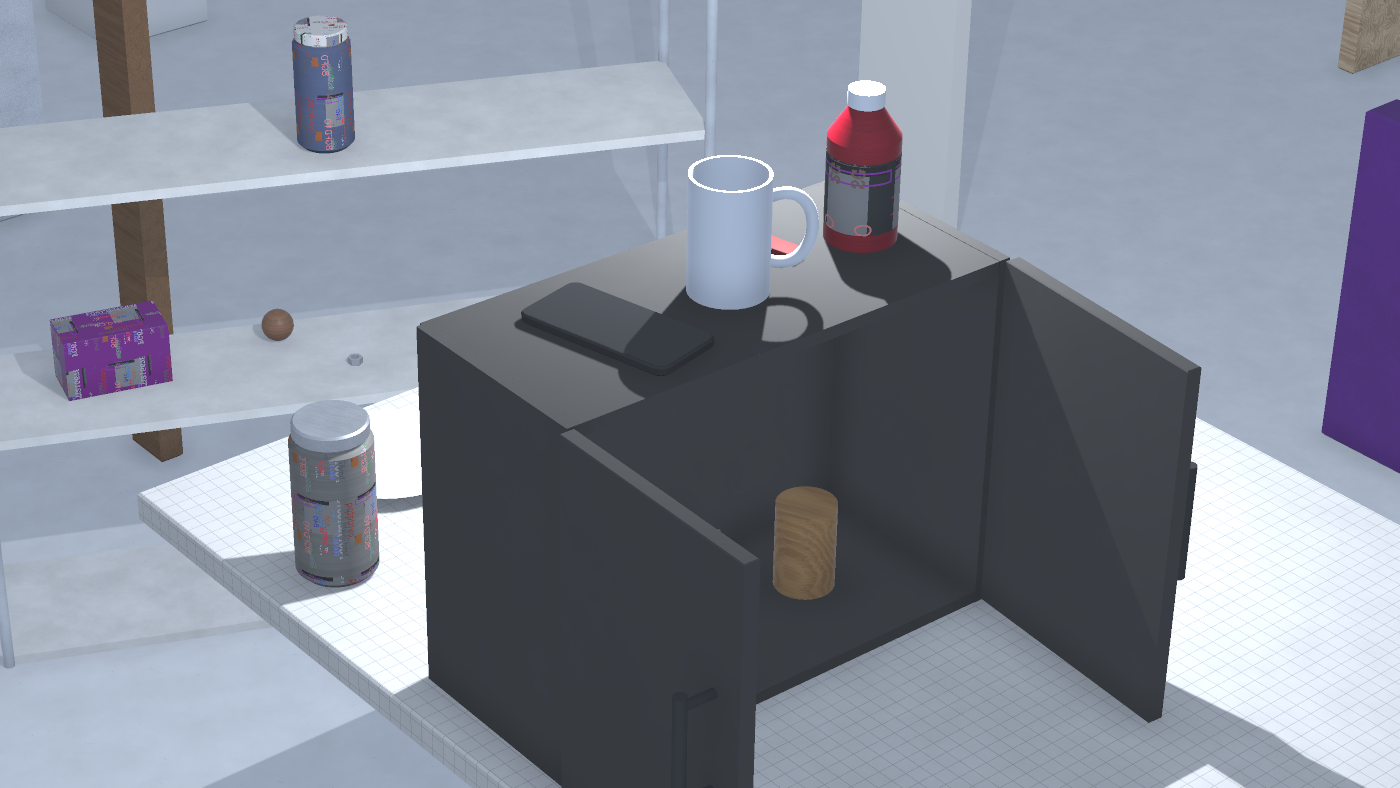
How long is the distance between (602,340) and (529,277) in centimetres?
232.4

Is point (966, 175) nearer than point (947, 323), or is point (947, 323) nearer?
point (947, 323)

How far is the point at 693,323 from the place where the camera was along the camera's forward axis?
91.00 inches

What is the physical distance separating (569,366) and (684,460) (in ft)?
1.059

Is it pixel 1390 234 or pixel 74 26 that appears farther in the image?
pixel 74 26

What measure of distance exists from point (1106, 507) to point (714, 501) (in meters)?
0.373

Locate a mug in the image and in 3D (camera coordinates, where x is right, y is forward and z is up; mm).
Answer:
(737, 231), at (28, 2298, 123)

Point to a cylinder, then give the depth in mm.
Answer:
[805, 542], 2523 mm

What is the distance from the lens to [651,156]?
4953 millimetres

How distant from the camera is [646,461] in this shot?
8.280ft

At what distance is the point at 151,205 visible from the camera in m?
3.916

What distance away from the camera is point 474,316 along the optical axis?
7.597ft

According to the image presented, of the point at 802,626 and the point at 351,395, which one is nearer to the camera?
the point at 802,626

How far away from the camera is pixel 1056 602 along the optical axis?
248.2 centimetres

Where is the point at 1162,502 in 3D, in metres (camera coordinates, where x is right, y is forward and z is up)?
(0.356, 2.328, -0.083)

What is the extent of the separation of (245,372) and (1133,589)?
5.204 feet

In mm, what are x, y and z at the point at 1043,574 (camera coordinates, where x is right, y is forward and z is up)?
(282, 2486, -148)

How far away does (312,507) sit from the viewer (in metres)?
2.532

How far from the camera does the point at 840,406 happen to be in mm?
2637
